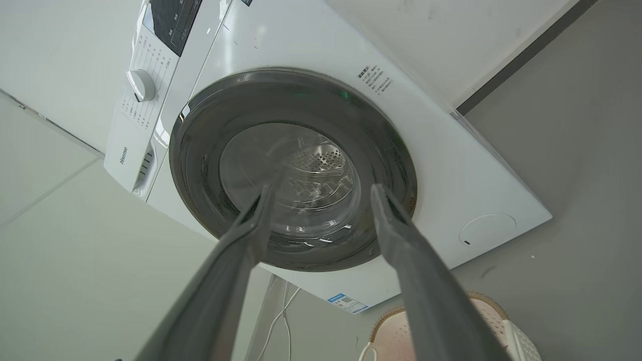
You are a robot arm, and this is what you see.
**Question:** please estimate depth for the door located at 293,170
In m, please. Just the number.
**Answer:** 0.569

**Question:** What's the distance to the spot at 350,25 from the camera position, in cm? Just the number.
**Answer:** 33.4

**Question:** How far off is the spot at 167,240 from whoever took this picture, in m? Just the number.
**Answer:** 1.205

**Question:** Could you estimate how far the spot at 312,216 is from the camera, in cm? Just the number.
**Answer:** 63.3

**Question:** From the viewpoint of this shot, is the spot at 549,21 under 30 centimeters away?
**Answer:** No

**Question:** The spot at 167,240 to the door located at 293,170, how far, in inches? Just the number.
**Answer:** 38.9

